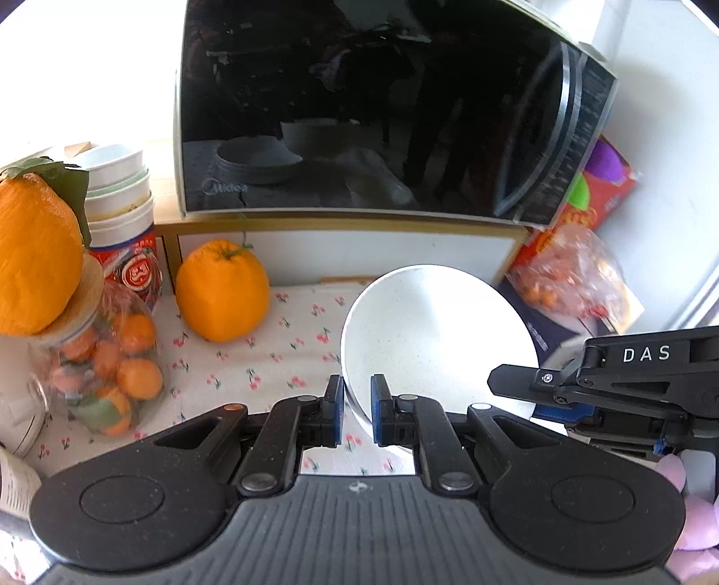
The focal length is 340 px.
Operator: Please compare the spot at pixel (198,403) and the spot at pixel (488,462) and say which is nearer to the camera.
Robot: The spot at pixel (488,462).
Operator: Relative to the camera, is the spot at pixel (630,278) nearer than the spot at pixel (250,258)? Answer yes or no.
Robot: No.
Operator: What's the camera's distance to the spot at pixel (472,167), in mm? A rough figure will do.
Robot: 307 millimetres.
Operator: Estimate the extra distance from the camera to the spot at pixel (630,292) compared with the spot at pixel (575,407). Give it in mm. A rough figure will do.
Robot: 437 millimetres.
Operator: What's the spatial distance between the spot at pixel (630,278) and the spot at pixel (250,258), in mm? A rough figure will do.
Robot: 789 millimetres.
